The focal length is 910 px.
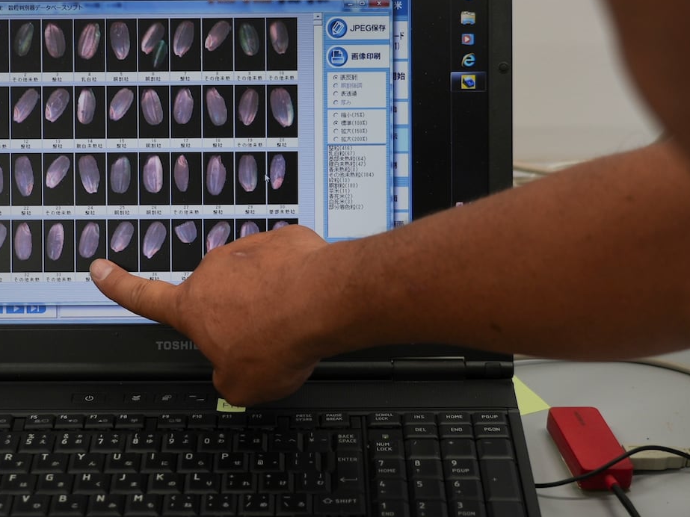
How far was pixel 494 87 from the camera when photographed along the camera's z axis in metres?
0.71

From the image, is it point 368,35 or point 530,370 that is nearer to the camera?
point 368,35

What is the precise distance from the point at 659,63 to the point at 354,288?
1.06 feet

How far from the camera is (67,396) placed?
2.27 feet

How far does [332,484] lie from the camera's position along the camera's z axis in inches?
24.0

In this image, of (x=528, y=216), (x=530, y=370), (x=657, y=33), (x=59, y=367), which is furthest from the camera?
(x=530, y=370)

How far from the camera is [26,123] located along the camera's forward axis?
710 millimetres

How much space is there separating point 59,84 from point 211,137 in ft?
0.42

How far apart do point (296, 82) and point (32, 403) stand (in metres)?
0.32

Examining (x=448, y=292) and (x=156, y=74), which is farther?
(x=156, y=74)

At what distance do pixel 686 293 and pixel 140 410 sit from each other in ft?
1.27

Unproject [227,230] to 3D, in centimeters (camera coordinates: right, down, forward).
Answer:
(-10, -2, 73)

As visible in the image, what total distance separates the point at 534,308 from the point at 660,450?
210mm

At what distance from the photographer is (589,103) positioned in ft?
3.96

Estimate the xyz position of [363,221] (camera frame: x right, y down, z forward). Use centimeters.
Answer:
(1, -3, 73)

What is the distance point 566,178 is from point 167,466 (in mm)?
326

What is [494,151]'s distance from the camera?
0.72 m

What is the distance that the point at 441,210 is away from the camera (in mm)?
717

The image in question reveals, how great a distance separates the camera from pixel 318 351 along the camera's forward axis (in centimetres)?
62

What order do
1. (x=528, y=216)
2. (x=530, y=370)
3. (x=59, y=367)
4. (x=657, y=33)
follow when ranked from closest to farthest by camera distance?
(x=657, y=33) < (x=528, y=216) < (x=59, y=367) < (x=530, y=370)

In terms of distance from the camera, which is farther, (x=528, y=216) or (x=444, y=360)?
(x=444, y=360)

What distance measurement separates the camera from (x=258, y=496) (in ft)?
1.97

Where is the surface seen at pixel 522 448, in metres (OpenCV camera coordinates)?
(0.12, 0.13, 0.64)
